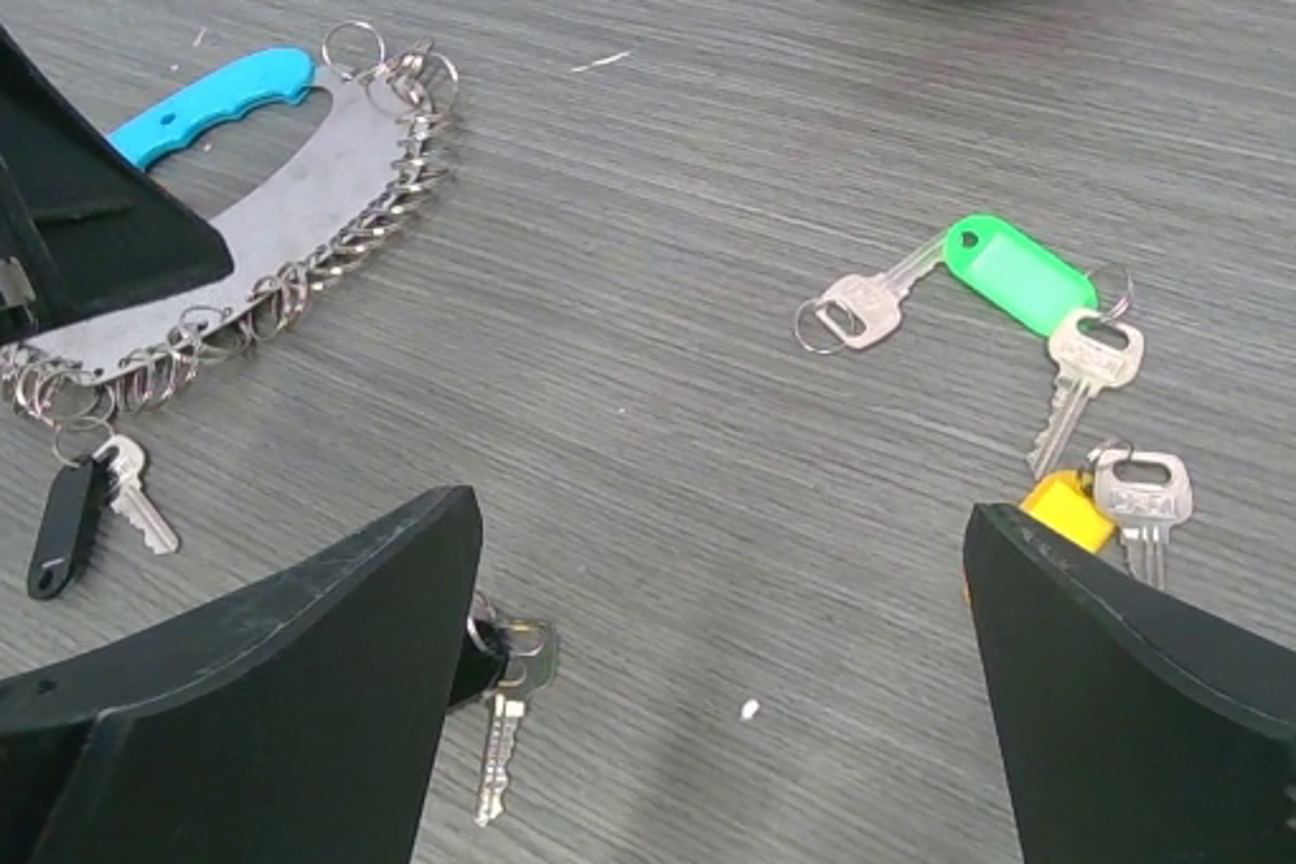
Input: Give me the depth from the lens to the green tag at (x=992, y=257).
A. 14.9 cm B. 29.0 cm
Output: B.
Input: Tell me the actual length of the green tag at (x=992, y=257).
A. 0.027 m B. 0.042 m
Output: B.
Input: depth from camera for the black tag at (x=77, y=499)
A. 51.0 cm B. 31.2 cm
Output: B.
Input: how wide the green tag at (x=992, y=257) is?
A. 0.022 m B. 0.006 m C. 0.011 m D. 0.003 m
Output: A.
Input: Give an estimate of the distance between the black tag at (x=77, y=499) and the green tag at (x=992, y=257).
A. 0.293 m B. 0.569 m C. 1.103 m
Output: A.
